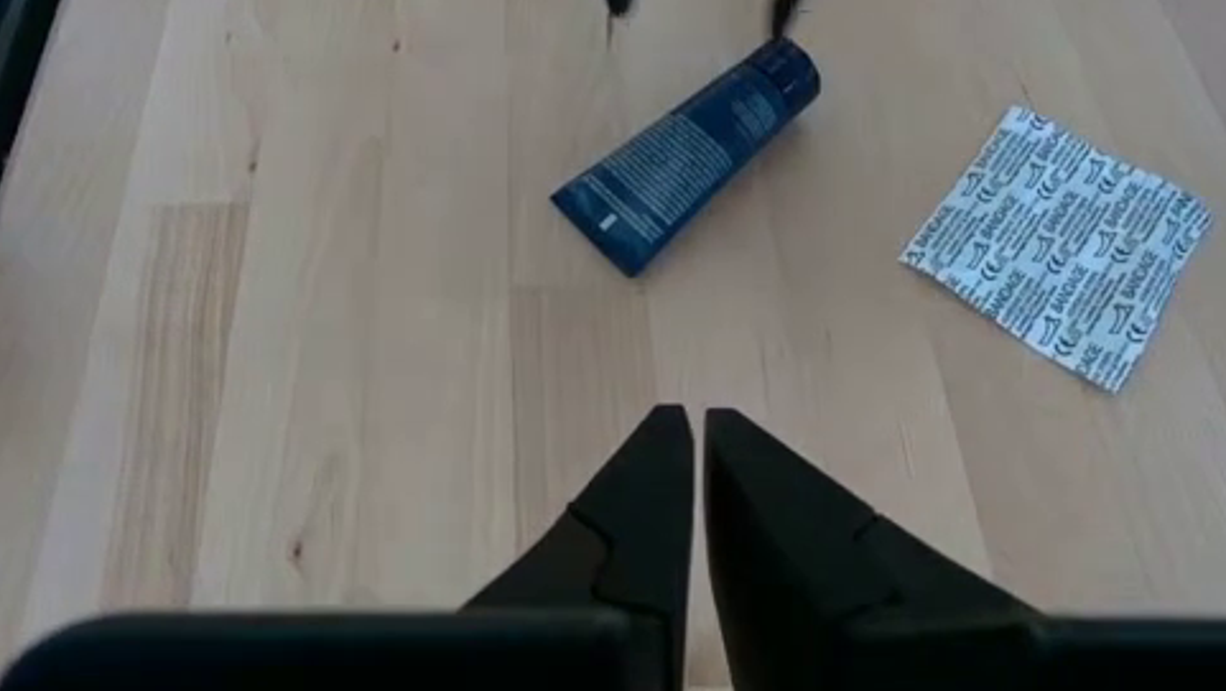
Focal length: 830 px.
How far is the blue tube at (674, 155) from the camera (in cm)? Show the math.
Actual span ≈ 10.5 cm
Edges: (591, 239), (790, 40)
Apparent span = √((790 - 591)² + (239 - 40)²) = 281 px
Depth = focal length × actual span / apparent span = 830 × 10.5 / 281 = 31.0 cm
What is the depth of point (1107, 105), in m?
0.33
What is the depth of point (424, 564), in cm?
24.3
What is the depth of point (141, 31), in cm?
33.9
